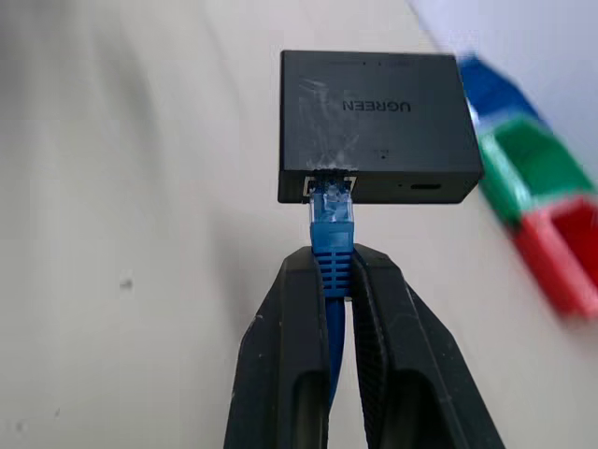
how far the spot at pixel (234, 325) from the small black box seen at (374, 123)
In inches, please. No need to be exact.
Roughly 5 in.

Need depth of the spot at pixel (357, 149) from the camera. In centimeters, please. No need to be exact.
Its depth is about 9 cm.

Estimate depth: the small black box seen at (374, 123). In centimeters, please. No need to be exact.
10 cm.

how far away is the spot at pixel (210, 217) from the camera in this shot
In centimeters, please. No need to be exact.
I'd estimate 20 cm.

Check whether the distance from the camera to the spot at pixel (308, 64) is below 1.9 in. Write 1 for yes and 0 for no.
0

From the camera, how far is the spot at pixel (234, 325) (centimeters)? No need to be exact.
Looks like 17 cm.

